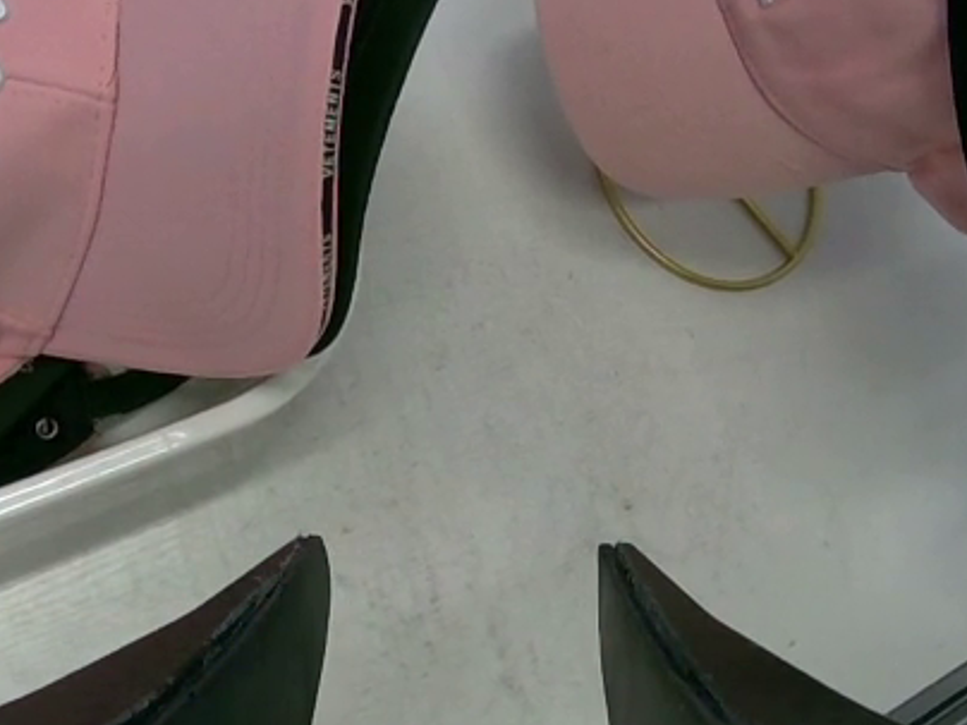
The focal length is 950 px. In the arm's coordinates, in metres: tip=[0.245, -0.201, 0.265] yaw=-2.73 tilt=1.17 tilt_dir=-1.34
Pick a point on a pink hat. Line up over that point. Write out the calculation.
Pink hat: pixel (745, 32)
Where the gripper would land: (245, 635)
Error right in the picture ~ 0.143 m
Error up in the picture ~ 0.218 m
Picture right, in the arm's axes = (cos(yaw), sin(yaw)) = (cos(-2.73), sin(-2.73)) = (-0.916, -0.400)
Picture up, in the arm's axes = (-sin(yaw), cos(yaw)) = (0.400, -0.916)
Move = error right * picture right + error up * picture up = 0.143 * (-0.916, -0.400) + 0.218 * (0.400, -0.916) = (-0.044, -0.257) m
Goal = tip + move = (0.245, -0.201) + (-0.044, -0.257) = (0.201, -0.458) m
Length of the move = sqrt((-0.044)**2 + (-0.257)**2) = 0.261 m
Lined up to begin with (within 0.02 m)? 0.261 >= 0.02, so no
